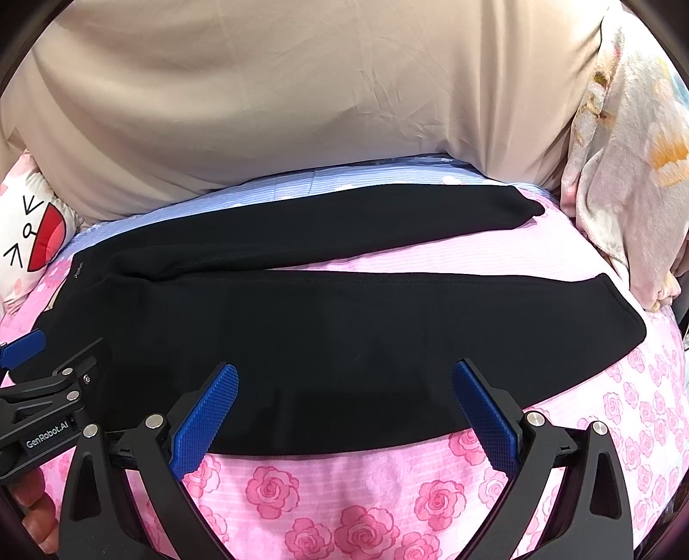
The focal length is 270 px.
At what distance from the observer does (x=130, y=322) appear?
228mm

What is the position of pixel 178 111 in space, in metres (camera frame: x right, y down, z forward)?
(-0.235, -0.248, 0.250)

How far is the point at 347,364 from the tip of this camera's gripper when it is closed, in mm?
76

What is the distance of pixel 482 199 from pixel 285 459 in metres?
0.403

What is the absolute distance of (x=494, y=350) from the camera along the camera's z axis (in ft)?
0.667

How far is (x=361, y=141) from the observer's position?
373mm

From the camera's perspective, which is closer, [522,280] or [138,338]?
[138,338]

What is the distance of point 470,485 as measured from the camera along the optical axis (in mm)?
127

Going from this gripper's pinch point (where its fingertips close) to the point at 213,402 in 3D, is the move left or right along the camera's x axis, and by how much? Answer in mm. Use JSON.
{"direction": "left", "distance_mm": 53}

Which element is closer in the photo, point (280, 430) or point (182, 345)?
point (280, 430)

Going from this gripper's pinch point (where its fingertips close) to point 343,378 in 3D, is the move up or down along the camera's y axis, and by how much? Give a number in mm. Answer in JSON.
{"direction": "down", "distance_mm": 31}

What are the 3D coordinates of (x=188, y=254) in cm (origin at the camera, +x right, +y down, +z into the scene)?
(-18.6, -4.2, 27.2)

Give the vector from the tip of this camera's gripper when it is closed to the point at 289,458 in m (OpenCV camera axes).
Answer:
(-0.040, 0.078, 0.023)

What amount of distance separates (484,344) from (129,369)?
0.344 m

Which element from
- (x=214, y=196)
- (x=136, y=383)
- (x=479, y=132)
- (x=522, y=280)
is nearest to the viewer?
(x=136, y=383)

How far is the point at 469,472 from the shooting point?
13.4 centimetres

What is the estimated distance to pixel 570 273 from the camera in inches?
11.31

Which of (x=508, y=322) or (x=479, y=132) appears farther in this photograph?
(x=479, y=132)

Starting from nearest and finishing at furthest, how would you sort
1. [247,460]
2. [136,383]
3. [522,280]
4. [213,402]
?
[213,402], [247,460], [136,383], [522,280]

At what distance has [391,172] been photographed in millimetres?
458

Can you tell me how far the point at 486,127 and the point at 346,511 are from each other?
52.9 centimetres

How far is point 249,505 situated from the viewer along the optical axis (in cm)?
12.5

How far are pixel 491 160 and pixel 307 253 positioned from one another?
1.224 ft

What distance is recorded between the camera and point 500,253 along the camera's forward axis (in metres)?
0.292

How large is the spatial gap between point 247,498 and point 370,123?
1.503 feet

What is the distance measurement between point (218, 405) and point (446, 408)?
155 millimetres

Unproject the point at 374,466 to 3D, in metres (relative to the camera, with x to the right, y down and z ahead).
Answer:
(0.018, 0.116, 0.146)
